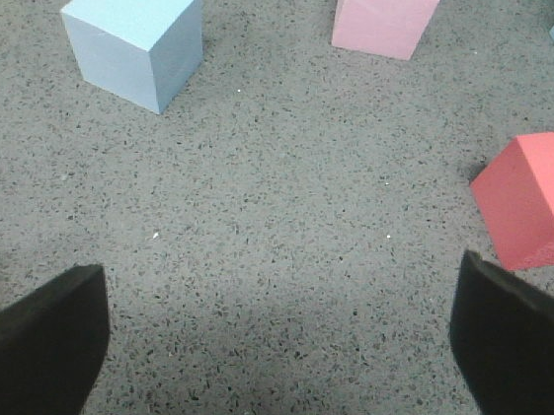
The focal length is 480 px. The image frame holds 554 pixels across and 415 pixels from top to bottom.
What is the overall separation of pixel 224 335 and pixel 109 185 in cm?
11.6

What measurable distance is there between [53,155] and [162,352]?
0.141 metres

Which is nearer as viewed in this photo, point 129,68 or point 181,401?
point 181,401

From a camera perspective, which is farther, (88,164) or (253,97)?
(253,97)

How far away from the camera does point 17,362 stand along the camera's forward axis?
2.81 inches

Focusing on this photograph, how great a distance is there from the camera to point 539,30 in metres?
0.404

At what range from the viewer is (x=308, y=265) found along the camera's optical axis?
28.9 centimetres

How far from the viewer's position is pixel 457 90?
364mm

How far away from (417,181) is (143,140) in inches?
7.21

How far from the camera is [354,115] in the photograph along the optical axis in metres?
0.343

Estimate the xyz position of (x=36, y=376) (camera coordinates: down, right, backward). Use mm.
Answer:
(25, -36, -75)

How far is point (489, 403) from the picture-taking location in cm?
8.8

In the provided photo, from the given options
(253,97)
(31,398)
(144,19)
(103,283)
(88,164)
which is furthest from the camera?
(253,97)

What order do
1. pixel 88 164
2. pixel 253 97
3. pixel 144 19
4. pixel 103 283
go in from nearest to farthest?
pixel 103 283 < pixel 144 19 < pixel 88 164 < pixel 253 97

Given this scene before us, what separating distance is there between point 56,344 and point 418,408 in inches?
8.91

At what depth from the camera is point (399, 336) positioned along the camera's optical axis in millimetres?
276

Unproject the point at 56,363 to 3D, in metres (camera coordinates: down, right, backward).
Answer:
(0.025, -0.036, -0.081)

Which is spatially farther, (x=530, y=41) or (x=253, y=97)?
(x=530, y=41)

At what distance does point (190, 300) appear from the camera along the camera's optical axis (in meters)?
0.273

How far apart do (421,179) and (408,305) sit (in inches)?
3.44

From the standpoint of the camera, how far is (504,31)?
0.399 m

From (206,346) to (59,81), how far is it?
0.674 feet

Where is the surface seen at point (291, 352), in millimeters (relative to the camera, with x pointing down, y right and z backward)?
(78, 8, -266)
